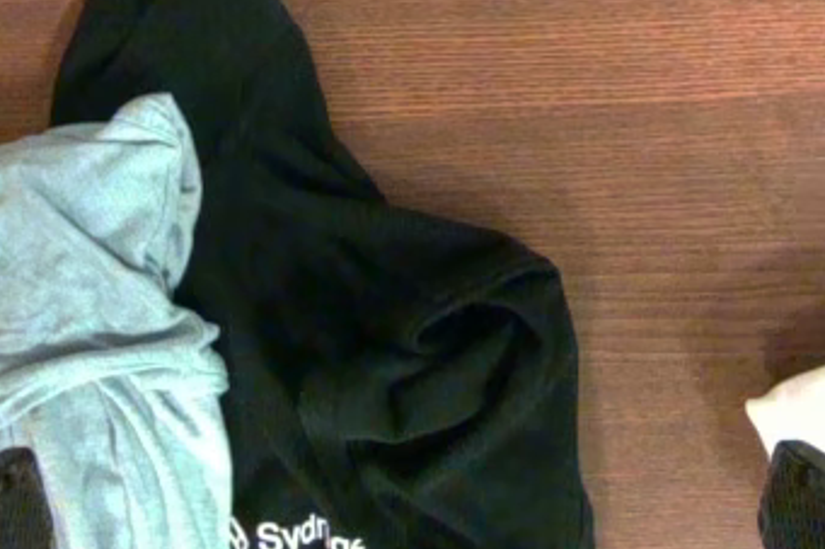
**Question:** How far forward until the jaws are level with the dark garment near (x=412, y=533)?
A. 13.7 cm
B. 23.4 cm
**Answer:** A

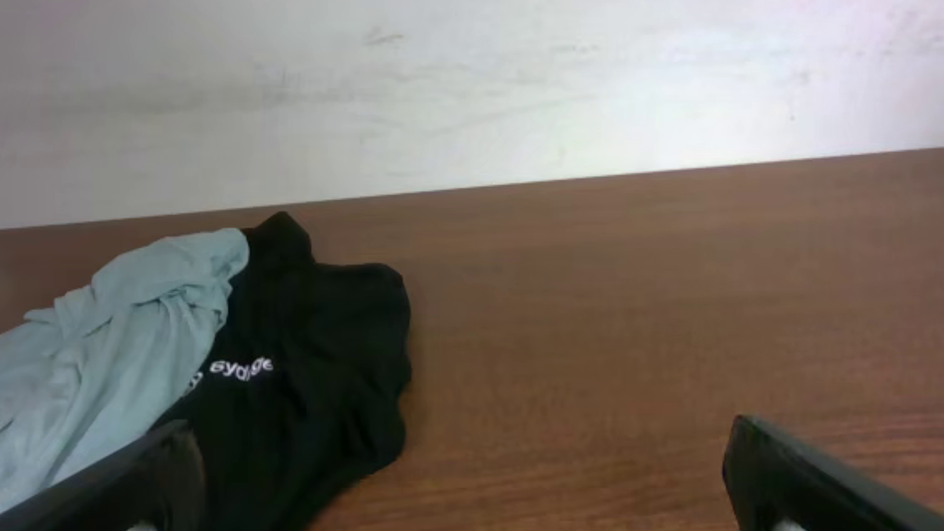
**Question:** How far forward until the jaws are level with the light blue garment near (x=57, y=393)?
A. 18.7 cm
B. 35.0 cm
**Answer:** A

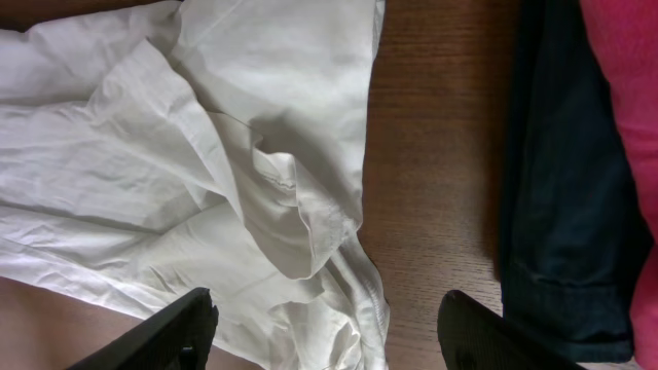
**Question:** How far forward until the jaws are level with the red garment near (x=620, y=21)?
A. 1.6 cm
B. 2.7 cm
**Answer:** B

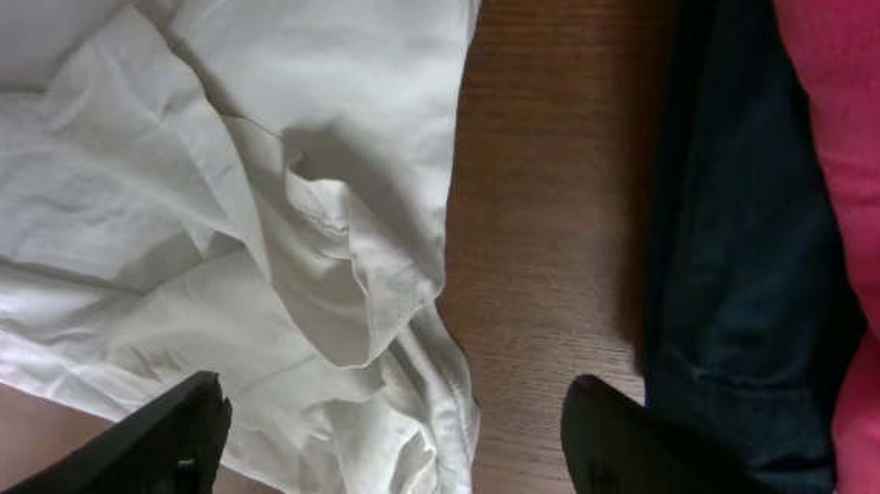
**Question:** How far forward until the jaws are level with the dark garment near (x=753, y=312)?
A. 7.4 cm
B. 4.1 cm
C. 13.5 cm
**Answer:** B

